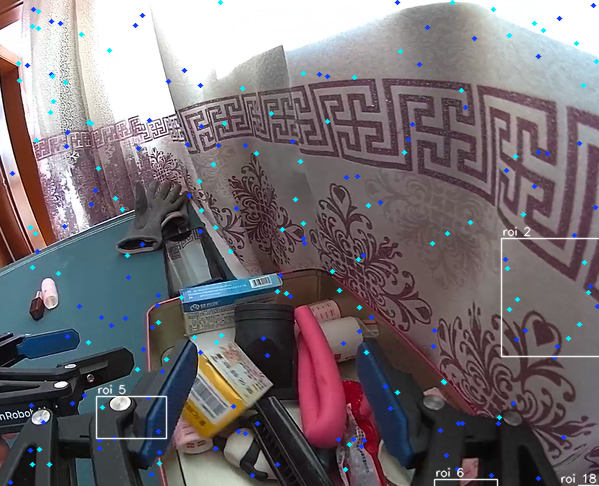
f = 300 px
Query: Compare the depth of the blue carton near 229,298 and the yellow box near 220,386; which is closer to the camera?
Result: yellow box
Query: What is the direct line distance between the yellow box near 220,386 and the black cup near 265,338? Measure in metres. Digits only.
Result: 0.060
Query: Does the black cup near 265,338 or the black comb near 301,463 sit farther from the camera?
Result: black cup
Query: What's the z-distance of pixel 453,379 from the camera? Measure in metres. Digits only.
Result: 0.157
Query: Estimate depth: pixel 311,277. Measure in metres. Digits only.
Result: 0.299
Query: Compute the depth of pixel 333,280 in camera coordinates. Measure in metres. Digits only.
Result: 0.284
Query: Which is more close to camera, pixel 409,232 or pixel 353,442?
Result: pixel 353,442
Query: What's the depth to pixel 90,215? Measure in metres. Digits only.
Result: 0.596
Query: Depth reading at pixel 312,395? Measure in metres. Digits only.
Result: 0.162
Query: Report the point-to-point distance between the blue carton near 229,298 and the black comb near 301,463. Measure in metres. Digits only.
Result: 0.143
